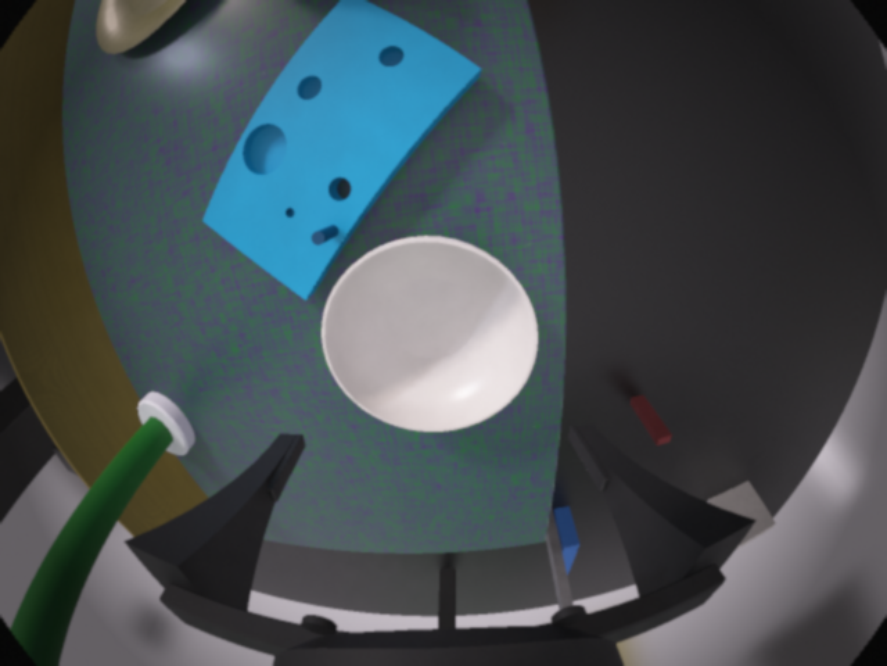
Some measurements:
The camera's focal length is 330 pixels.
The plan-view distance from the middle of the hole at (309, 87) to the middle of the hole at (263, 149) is 50 mm.
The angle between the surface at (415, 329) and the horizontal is 0 degrees.
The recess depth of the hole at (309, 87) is 9 mm.
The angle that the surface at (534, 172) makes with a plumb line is 90 degrees.
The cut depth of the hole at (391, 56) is 10 mm.
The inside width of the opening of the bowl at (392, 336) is 129 mm.
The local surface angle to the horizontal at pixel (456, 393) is 49 degrees.
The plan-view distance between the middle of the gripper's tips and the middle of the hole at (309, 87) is 173 mm.
